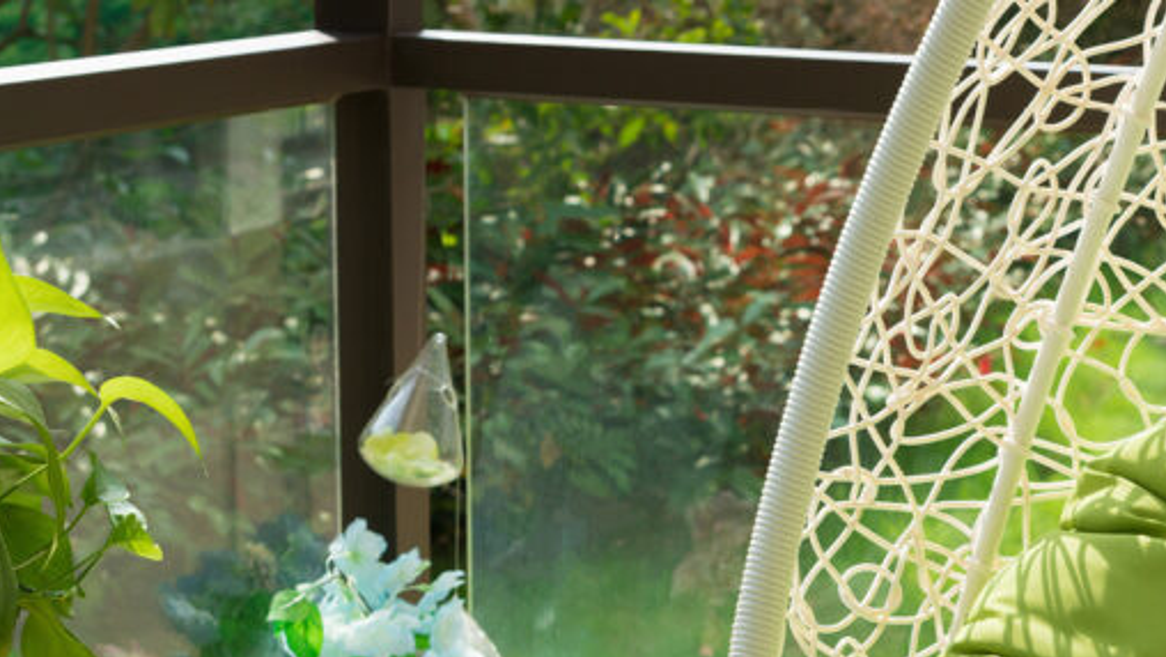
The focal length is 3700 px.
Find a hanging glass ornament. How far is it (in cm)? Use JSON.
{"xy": [416, 423], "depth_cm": 317.3}
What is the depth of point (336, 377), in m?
3.349
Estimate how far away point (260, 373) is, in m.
3.242
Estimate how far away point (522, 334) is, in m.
3.451
